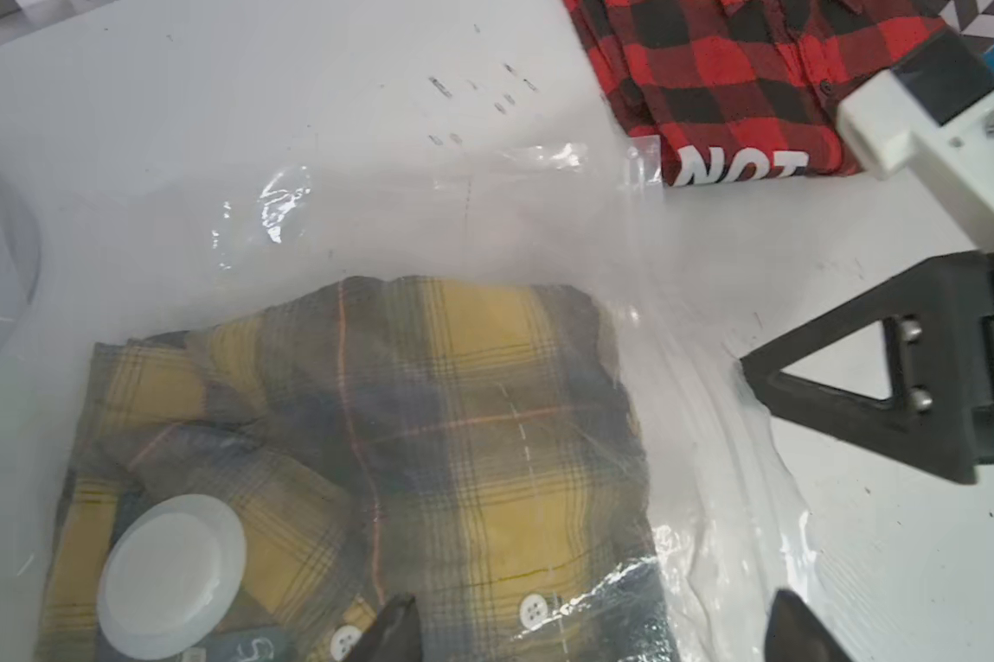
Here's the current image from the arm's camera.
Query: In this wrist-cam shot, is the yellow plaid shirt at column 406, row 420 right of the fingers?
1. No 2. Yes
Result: 1. No
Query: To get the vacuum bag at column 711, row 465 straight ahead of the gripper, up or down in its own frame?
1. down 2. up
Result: 1. down
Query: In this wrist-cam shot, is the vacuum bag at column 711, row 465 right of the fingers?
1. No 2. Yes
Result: 2. Yes
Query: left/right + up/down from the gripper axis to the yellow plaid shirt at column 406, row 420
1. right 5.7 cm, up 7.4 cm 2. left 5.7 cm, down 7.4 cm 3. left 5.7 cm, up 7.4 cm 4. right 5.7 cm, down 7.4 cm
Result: 2. left 5.7 cm, down 7.4 cm
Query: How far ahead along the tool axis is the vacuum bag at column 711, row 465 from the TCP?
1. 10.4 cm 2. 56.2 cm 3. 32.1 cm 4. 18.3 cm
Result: 4. 18.3 cm
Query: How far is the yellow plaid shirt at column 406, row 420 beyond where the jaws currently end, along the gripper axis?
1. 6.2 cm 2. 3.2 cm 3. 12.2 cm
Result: 3. 12.2 cm
